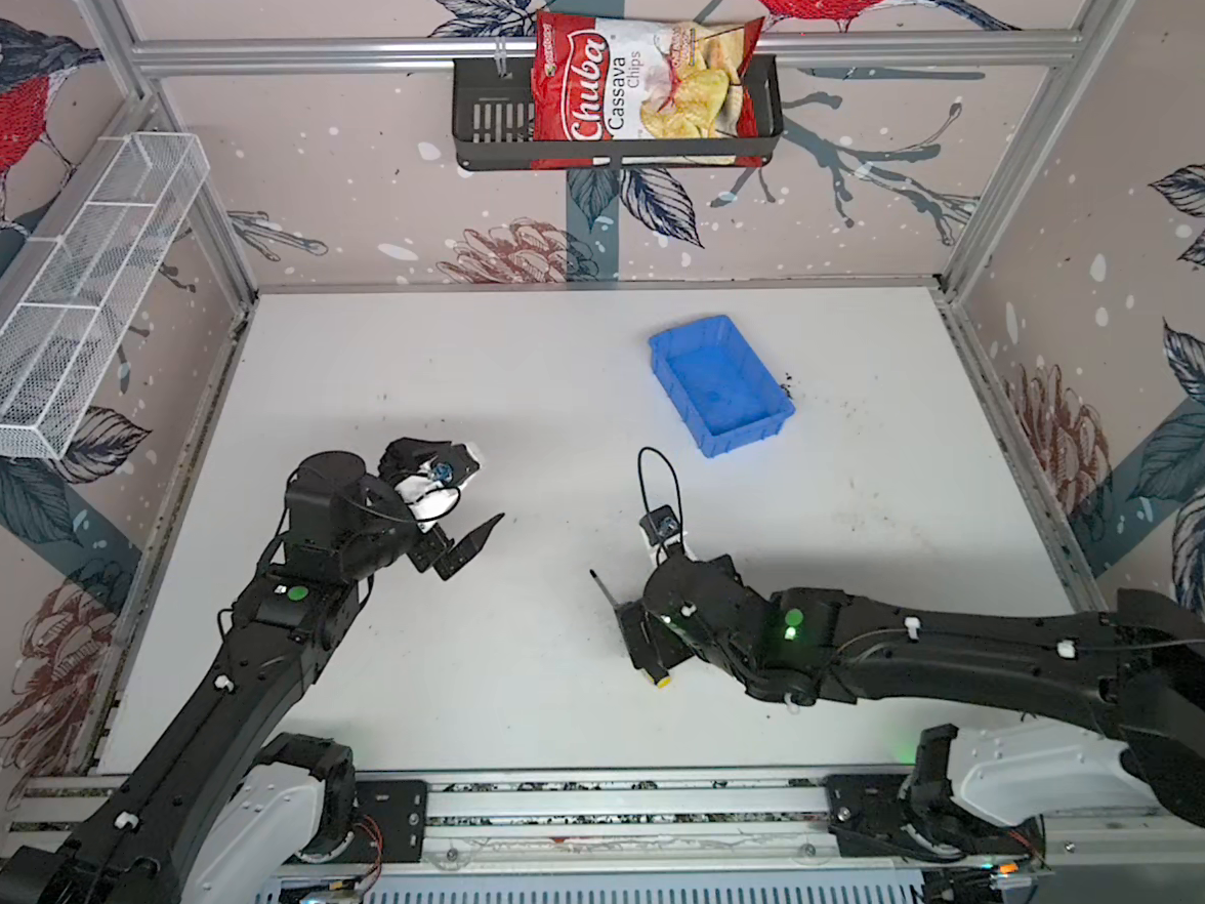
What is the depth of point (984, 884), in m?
0.71
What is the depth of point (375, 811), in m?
0.75
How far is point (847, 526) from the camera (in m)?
0.96
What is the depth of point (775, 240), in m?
1.23
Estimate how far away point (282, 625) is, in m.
0.57
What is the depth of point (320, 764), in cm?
64.7
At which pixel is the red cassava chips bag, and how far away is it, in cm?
(593, 77), 89.2 cm
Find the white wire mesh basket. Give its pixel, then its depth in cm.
(24, 395), 70.8 cm
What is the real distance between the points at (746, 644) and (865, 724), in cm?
33.3
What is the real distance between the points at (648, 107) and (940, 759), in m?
0.73
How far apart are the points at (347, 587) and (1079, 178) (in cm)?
102.0
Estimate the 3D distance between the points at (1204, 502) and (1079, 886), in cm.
40.6
